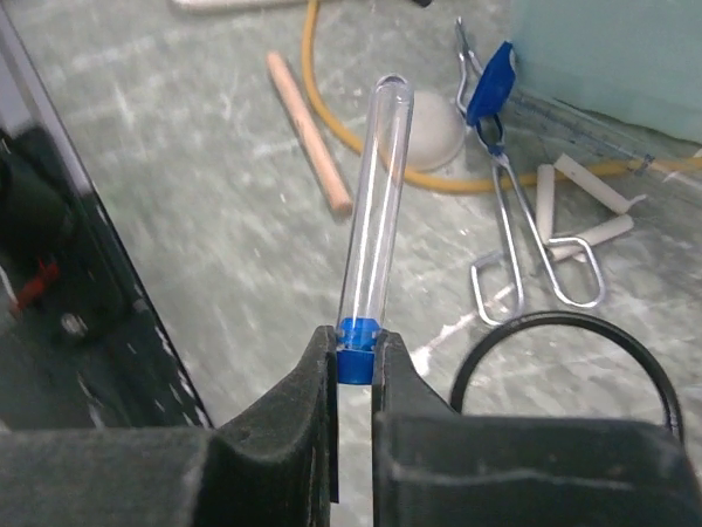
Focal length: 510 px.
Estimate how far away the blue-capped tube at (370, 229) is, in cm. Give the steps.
Actual span: about 1.2 cm
Edges: (352, 226), (395, 233)
Apparent span = sqrt((395 - 352)^2 + (233 - 226)^2) = 44 px
Distance from the camera = focal length * actual span / apparent span = 510 * 1.2 / 44 = 13.9 cm
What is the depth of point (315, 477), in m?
0.06
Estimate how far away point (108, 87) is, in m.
0.43
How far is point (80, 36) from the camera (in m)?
0.45
